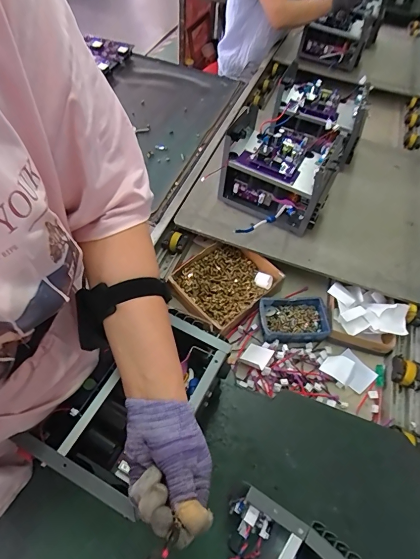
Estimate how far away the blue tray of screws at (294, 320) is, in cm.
75.6
